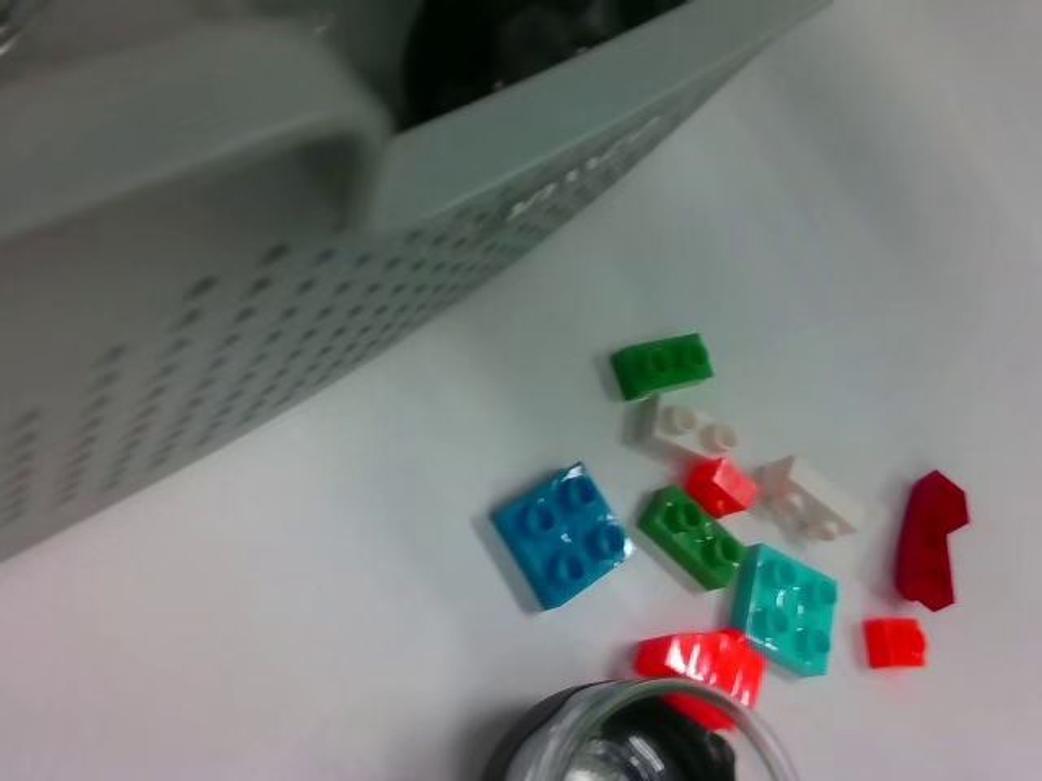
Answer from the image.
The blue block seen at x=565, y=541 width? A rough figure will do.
3 centimetres
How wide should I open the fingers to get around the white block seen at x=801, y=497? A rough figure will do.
2 centimetres
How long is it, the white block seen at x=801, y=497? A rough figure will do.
3 centimetres
